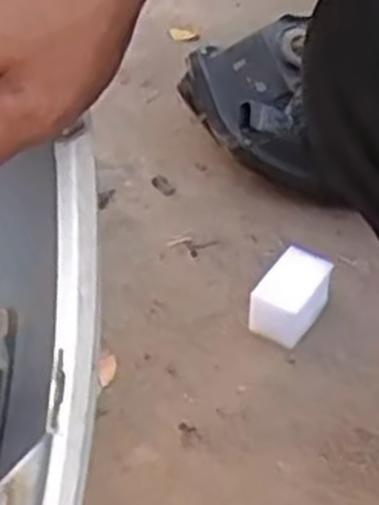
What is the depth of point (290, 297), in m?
0.790
